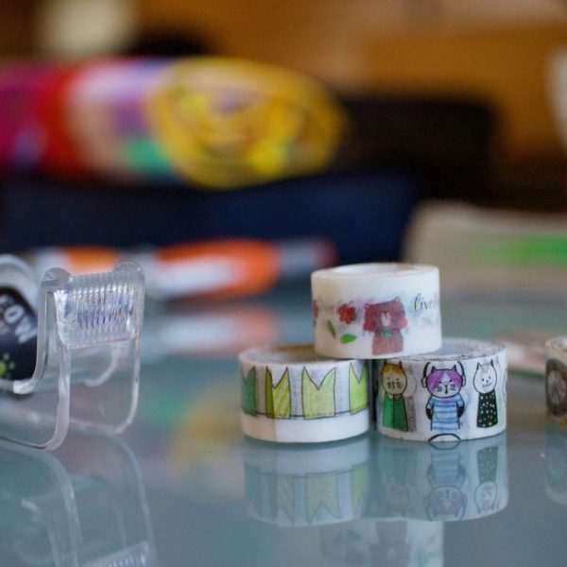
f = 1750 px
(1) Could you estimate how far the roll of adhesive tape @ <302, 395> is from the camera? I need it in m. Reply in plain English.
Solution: The roll of adhesive tape @ <302, 395> sits 0.467 m from the camera.
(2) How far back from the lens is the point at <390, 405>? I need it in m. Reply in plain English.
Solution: In camera coordinates, the point at <390, 405> has a depth of 0.473 m.
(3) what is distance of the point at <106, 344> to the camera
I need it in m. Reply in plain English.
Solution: The range from the camera to the point at <106, 344> is 0.469 m.
